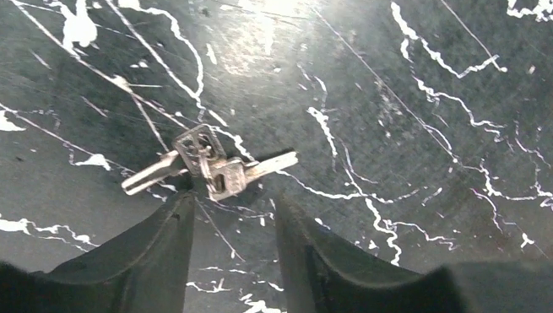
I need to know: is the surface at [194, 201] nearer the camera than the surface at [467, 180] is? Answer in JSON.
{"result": true}
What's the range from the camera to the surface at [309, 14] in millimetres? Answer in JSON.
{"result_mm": 134}
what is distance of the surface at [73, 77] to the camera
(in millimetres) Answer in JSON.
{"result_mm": 113}
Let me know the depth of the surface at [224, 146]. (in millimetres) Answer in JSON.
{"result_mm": 144}
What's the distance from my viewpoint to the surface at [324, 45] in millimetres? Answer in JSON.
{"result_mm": 142}
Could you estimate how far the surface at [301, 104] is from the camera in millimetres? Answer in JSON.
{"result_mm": 149}
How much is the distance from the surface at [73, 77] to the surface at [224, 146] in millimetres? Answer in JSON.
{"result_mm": 60}
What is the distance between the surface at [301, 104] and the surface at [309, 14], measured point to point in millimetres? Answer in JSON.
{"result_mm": 34}
